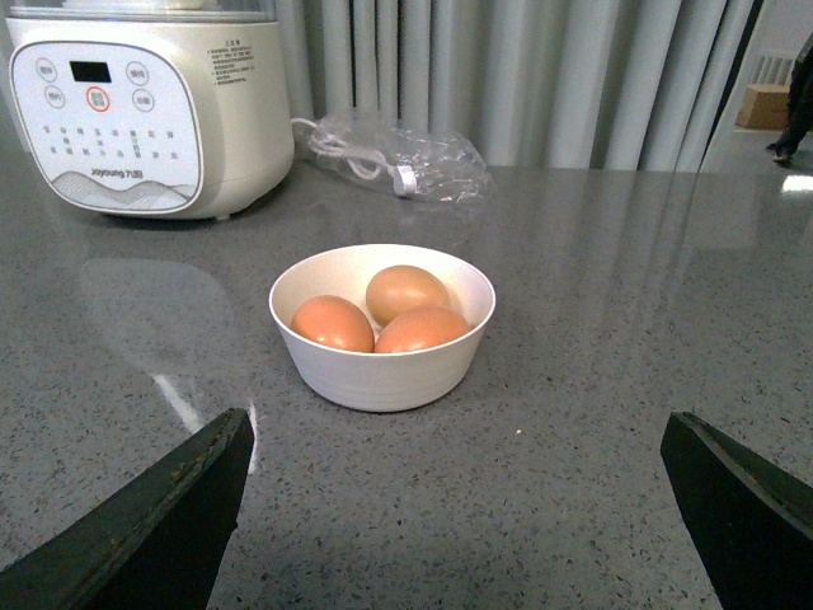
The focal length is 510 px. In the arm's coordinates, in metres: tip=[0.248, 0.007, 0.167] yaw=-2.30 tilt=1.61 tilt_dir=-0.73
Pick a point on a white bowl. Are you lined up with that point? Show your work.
White bowl: at (365, 381)
Where the gripper would land if lowered vertically: below the picture
Error right in the picture ≈ -0.029 m
Error up in the picture ≈ 0.112 m
Picture right, in the arm's axes = (cos(yaw), sin(yaw)) = (cos(-2.30), sin(-2.30)) = (-0.666, -0.746)
Picture up, in the arm's axes = (-sin(yaw), cos(yaw)) = (0.746, -0.666)
Move = error right × picture right + error up × picture up = -0.029 × (-0.666, -0.746) + 0.112 × (0.746, -0.666) = (0.103, -0.053) m
New position = tip + move = (0.248, 0.007) + (0.103, -0.053) = (0.351, -0.046) m
Distance to move = √(0.103² + (-0.053)²) = 0.116 m
Lined up (within 0.02 m)? 0.116 ≥ 0.02, so no
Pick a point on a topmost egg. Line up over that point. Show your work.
Topmost egg: at (399, 289)
Where the gripper would land if lowered vertically: below the picture
Error right in the picture ≈ -0.015 m
Error up in the picture ≈ 0.183 m
Picture right, in the arm's axes = (cos(yaw), sin(yaw)) = (cos(-2.30), sin(-2.30)) = (-0.666, -0.746)
Picture up, in the arm's axes = (-sin(yaw), cos(yaw)) = (0.746, -0.666)
Move = error right × picture right + error up × picture up = -0.015 × (-0.666, -0.746) + 0.183 × (0.746, -0.666) = (0.147, -0.111) m
New position = tip + move = (0.248, 0.007) + (0.147, -0.111) = (0.395, -0.104) m
Distance to move = √(0.147² + (-0.111)²) = 0.184 m
Lined up to begin with (within 0.02 m)? 0.184 ≥ 0.02, so no
